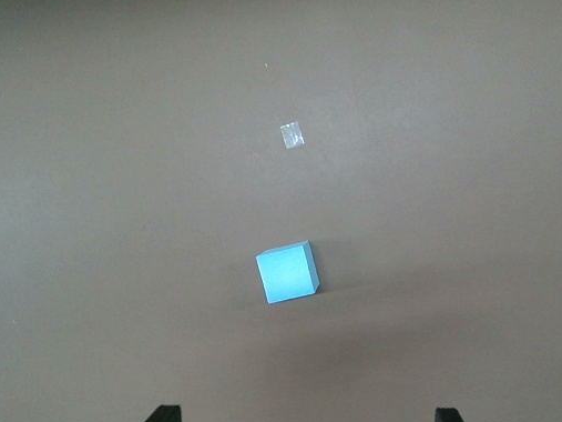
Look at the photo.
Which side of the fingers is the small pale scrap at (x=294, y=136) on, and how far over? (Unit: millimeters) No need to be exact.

45 left

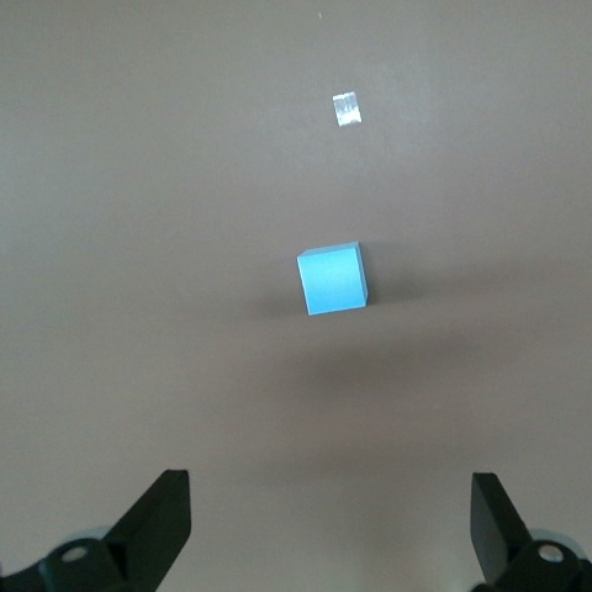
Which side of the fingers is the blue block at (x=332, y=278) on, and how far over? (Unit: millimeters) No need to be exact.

21 left

